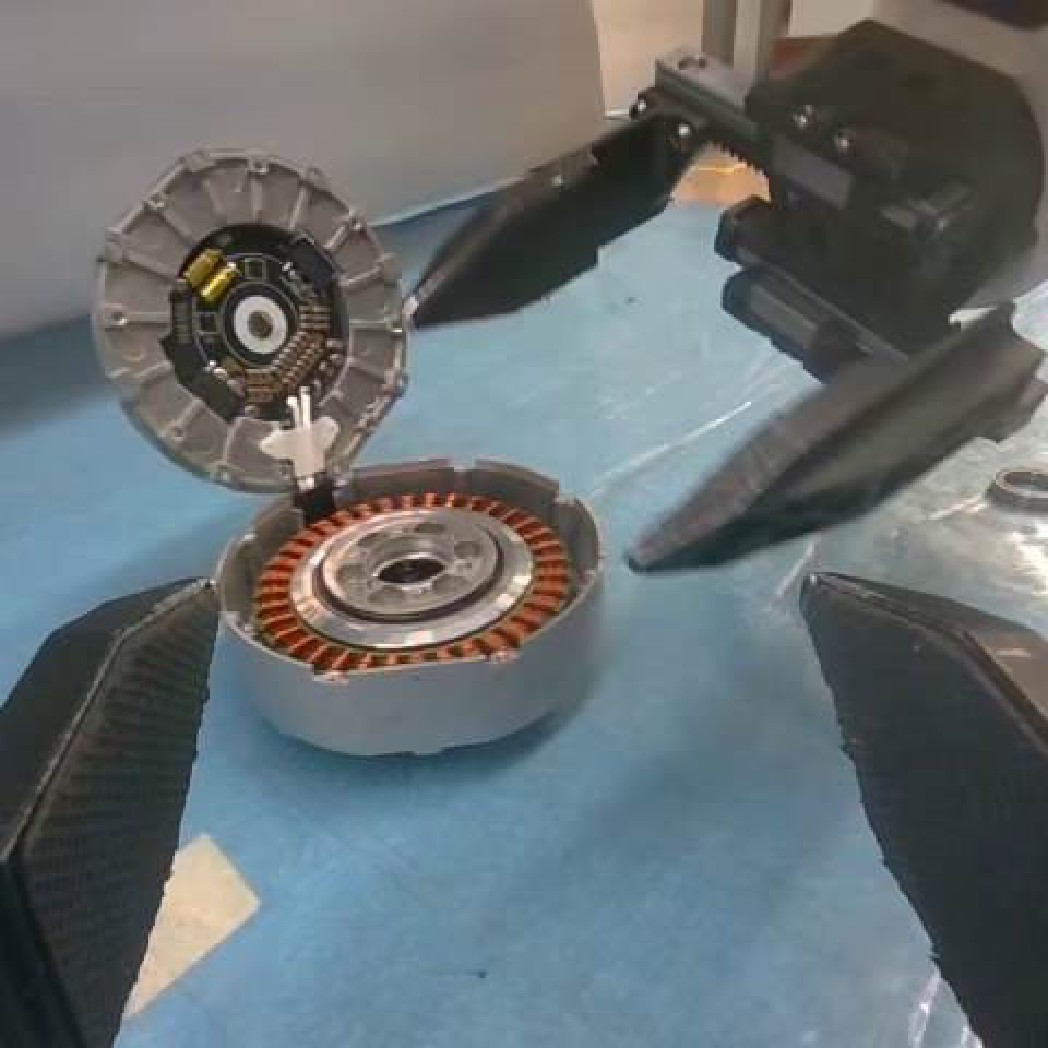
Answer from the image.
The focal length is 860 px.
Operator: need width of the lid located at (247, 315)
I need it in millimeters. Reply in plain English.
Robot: From the image, the width of the lid located at (247, 315) is estimated at 85 millimeters.
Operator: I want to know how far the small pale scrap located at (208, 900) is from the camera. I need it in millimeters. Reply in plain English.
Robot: The z-distance from the camera to the small pale scrap located at (208, 900) is 170 millimeters.
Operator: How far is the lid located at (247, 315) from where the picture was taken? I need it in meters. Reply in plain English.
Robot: The lid located at (247, 315) lies at roughly 0.232 meters from the camera.
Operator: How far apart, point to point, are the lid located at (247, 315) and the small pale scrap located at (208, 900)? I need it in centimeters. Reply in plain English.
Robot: Between the lid located at (247, 315) and the small pale scrap located at (208, 900), the distance is 14.6 centimeters.
